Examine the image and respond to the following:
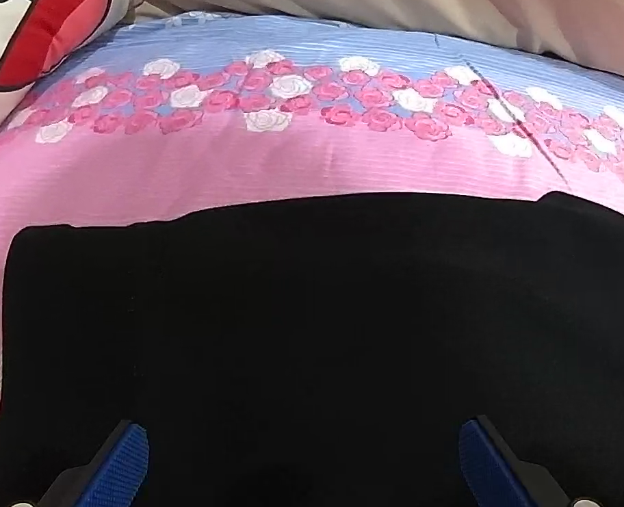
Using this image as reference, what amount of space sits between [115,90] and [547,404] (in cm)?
41.4

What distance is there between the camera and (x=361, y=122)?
12.29 inches

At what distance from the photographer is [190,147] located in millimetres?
291

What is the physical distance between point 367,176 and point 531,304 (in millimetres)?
131

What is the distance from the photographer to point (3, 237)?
241mm

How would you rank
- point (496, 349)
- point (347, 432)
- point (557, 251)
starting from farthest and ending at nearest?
point (557, 251), point (496, 349), point (347, 432)

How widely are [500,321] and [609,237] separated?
0.386 feet

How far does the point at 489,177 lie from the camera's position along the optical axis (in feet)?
0.918

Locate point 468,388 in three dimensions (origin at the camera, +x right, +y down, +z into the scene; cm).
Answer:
(7.1, 5.9, 17.4)

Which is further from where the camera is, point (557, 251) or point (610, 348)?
point (557, 251)

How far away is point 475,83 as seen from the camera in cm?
36.4

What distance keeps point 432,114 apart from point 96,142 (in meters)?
0.269

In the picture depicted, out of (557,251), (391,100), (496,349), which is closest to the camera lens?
(496,349)

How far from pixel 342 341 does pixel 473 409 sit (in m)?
0.067

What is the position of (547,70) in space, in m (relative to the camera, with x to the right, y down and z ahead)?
(0.260, -0.214, 0.390)

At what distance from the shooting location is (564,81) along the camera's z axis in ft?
1.263

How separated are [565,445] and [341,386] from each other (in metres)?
0.113

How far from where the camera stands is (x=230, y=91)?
337mm

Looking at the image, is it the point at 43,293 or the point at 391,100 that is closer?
the point at 43,293

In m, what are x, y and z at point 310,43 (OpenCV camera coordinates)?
(0.000, -0.215, 0.394)

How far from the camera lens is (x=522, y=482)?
7.5 centimetres

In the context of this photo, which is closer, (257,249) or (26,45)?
(257,249)

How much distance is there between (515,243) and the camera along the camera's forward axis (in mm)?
224
